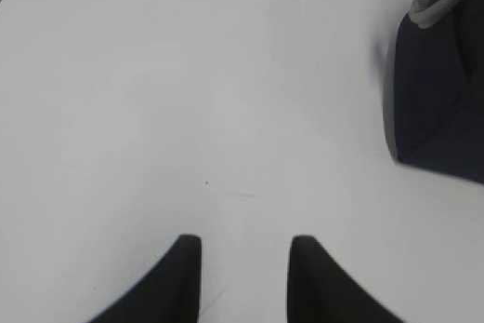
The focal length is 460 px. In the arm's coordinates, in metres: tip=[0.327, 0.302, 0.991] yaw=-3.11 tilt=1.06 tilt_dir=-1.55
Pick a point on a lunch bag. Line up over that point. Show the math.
Lunch bag: at (472, 89)
Going straight down, the gripper lands: below the image
Gap right in the image ≈ 0.189 m
Gap up in the image ≈ 0.233 m
Image right, in the arm's axes = (cos(yaw), sin(yaw)) = (cos(-3.11), sin(-3.11)) = (-1.000, -0.032)
Image up, in the arm's axes = (-sin(yaw), cos(yaw)) = (0.032, -1.000)
Move = gap right × image right + gap up × image up = 0.189 × (-1.000, -0.032) + 0.233 × (0.032, -1.000) = (-0.182, -0.239) m
Goal = tip + move = (0.327, 0.302) + (-0.182, -0.239) = (0.145, 0.063) m
Distance to move = √((-0.182)² + (-0.239)²) = 0.300 m
Lined up to begin with (within 0.02 m)? 0.300 ≥ 0.02, so no
